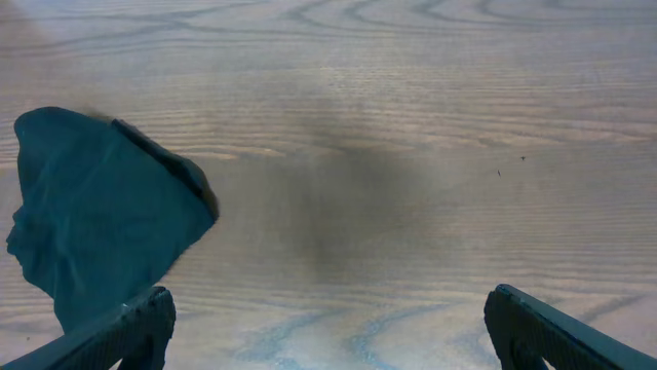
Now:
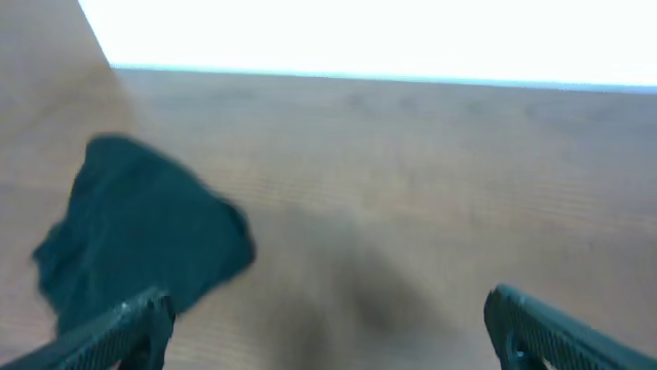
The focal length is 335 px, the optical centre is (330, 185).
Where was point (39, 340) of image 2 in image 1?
[46, 315]
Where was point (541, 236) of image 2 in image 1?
[479, 156]
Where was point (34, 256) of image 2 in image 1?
[10, 250]
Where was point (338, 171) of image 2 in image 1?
[286, 109]
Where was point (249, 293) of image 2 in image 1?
[220, 247]
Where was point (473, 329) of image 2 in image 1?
[414, 251]
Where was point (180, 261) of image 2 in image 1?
[148, 236]
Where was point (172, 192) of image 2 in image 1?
[122, 169]
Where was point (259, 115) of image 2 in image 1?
[195, 49]
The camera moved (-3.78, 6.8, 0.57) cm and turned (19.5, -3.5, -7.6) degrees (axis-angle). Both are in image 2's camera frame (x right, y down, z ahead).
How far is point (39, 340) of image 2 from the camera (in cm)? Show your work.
In image 1: (46, 315)
Lens distortion: small
With the camera's turn undone = (46, 315) rotated by (-19.5, 3.5, 7.6) degrees = (5, 412)
Parallax in y = 412 - 340 = 72 px
Pixels from centre = 412 - 185 = 227 px
Depth = (focal length × move down - pixels from centre × move ahead) / parallax = (335 × 6.8 - 227 × 0.57) / 72 = (2278 - 129.39) / 72 = 2148.61 / 72 = 29.8 cm
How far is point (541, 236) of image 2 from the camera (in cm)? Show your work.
In image 1: (479, 156)
Lens distortion: small
With the camera's turn undone = (479, 156) rotated by (-19.5, 3.5, 7.6) degrees = (506, 296)
Parallax in y = 296 - 236 = 60 px
Pixels from centre = 296 - 185 = 111 px
Depth = (focal length × move down - pixels from centre × move ahead) / parallax = (335 × 6.8 - 111 × 0.57) / 60 = (2278 - 63.27) / 60 = 2214.73 / 60 = 36.9 cm
